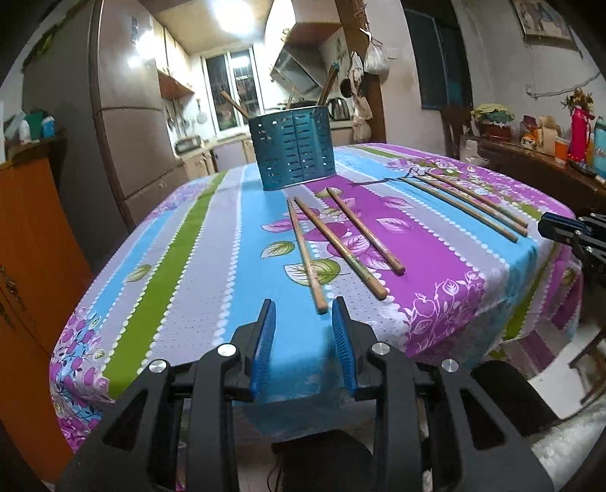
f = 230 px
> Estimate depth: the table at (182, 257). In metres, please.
0.25 m
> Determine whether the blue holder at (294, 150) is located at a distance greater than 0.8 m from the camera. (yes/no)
no
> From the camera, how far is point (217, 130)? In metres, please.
2.98 m
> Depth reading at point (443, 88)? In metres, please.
1.33 m
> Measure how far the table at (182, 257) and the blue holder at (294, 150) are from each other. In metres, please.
0.26 m
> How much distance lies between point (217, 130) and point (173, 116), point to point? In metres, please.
0.74 m
